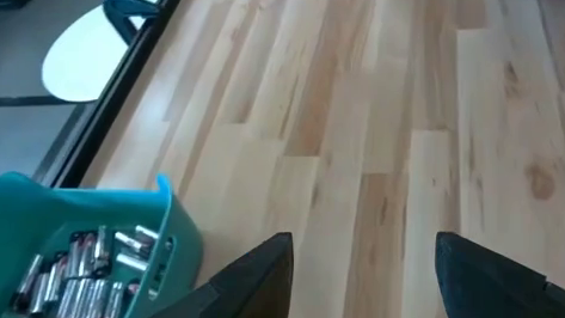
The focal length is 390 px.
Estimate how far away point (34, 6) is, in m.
2.789
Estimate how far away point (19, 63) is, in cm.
243.0
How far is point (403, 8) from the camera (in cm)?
47.5
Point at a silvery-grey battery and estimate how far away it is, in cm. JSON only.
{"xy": [118, 293], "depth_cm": 33.1}
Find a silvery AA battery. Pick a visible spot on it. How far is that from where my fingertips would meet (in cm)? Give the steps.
Where the fingertips would meet: pixel (370, 251), depth ≈ 11.0 cm
Silvery AA battery: pixel (57, 271), depth ≈ 35.6 cm
Forward = object depth - fingertip depth = 35.6 - 11.0 = 24.6 cm
Right of the fingertips ≈ -26.8 cm
Down from the fingertips ≈ 6.3 cm
Total distance = √(forward² + right² + down²) = √(24.6² + (-26.8)² + 6.3²) = 36.9 cm
